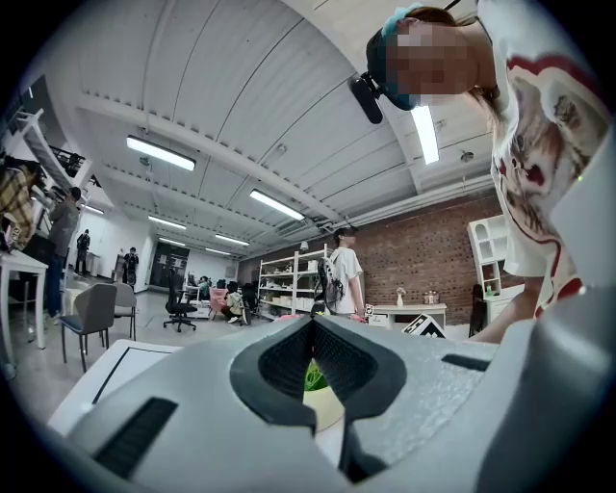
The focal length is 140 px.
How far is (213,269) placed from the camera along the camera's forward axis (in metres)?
5.181

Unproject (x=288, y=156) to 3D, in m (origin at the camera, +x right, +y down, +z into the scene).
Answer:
(-0.340, -1.391, 2.076)

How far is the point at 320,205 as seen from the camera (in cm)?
322.5

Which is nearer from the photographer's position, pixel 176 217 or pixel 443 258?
pixel 443 258

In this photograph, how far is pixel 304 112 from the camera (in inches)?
54.92

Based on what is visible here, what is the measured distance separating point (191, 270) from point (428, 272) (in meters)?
7.101

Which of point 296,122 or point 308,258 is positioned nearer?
point 296,122

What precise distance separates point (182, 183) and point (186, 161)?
1433mm

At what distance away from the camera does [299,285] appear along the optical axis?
4.081 m

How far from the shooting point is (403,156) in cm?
185.2

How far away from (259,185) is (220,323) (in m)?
3.448

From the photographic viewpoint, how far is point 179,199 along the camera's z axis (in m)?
2.826

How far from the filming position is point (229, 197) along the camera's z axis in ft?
10.284

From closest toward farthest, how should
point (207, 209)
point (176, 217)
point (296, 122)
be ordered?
point (296, 122) → point (207, 209) → point (176, 217)

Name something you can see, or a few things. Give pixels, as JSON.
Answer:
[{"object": "pot", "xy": [323, 402]}]

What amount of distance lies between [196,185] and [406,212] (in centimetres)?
455.9

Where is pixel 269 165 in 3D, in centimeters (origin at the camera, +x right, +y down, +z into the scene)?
(-69.3, -135.2, 224.4)

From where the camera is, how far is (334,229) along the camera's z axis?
3757 mm
